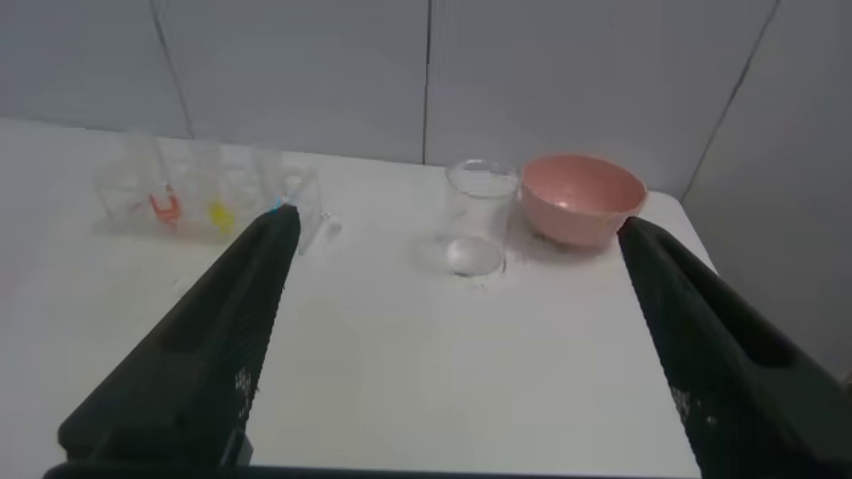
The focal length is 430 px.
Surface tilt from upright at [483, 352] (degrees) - 90°
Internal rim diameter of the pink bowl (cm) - 13.7 cm
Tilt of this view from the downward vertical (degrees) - 52°
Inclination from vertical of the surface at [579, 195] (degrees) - 49°
